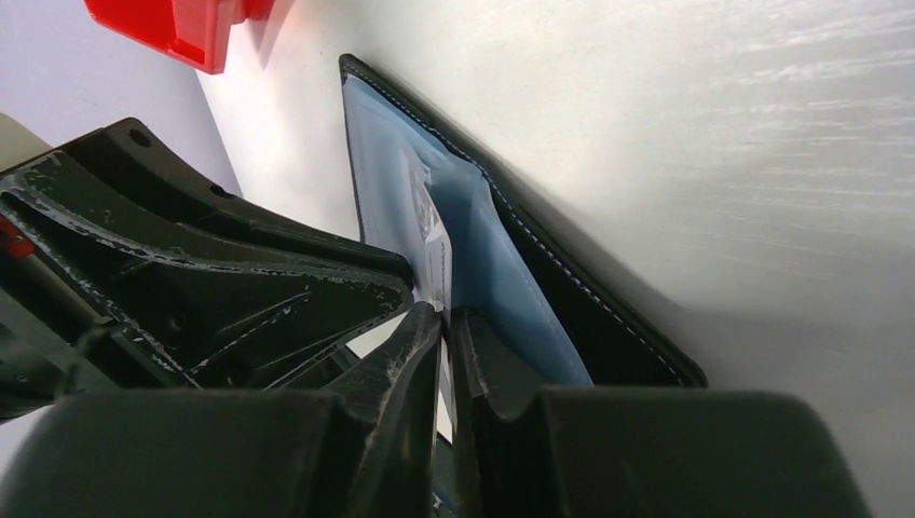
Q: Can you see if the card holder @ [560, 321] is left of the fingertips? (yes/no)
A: No.
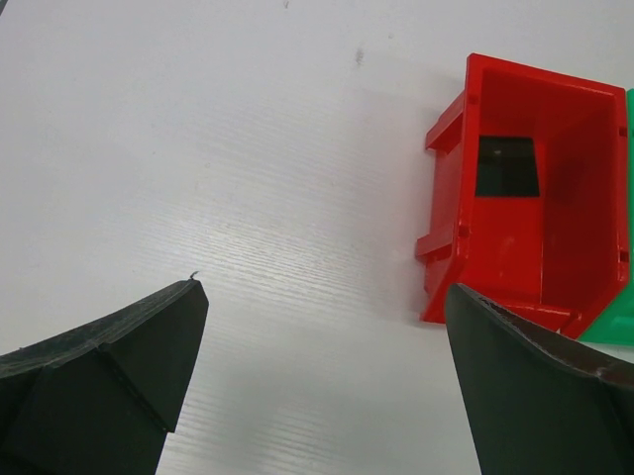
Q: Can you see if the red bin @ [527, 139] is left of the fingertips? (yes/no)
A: No.
